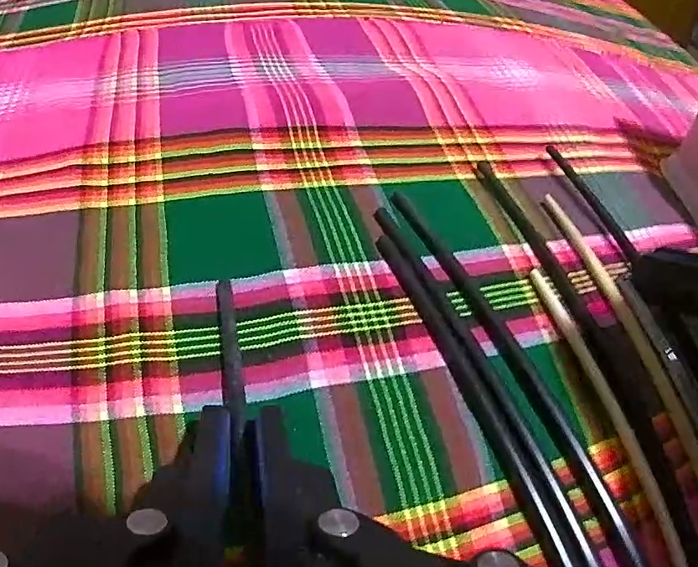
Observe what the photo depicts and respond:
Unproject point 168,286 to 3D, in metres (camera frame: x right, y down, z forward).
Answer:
(-0.053, 0.001, 0.145)

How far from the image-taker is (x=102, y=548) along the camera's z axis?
6.6 centimetres

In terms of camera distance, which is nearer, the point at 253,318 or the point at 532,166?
the point at 253,318

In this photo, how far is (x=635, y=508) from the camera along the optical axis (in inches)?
5.22

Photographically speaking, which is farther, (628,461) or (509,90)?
(509,90)

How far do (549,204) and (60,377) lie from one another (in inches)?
7.42

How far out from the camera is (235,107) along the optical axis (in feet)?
0.663

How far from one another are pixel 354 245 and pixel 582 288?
8.9cm

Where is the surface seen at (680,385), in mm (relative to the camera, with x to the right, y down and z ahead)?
(126, 36, 161)

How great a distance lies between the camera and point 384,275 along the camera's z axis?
16.4cm

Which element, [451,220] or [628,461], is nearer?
[628,461]

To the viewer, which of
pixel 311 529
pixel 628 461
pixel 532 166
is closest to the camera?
pixel 311 529

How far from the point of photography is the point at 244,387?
0.432ft

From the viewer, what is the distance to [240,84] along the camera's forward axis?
214 millimetres

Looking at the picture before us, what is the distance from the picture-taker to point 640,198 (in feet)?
0.738

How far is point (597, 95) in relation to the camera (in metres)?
0.285

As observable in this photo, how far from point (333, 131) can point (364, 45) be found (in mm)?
86

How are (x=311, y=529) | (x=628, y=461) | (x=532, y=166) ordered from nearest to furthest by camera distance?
1. (x=311, y=529)
2. (x=628, y=461)
3. (x=532, y=166)

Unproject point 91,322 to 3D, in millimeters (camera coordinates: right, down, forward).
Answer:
(-72, 11, 132)

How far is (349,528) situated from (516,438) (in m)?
0.075

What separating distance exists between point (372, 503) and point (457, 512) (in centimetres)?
2.4

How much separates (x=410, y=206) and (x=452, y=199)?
0.020m

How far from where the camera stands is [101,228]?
0.153 metres
